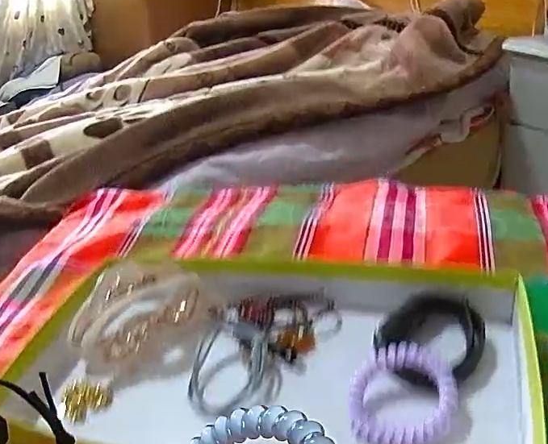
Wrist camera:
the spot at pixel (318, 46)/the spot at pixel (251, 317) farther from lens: the spot at pixel (318, 46)
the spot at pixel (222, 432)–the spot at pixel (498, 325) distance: 20.3 cm
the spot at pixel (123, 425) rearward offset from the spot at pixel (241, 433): 11.5 cm
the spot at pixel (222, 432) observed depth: 12.4 cm
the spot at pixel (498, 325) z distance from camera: 26.5 cm
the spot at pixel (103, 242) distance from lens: 42.7 cm
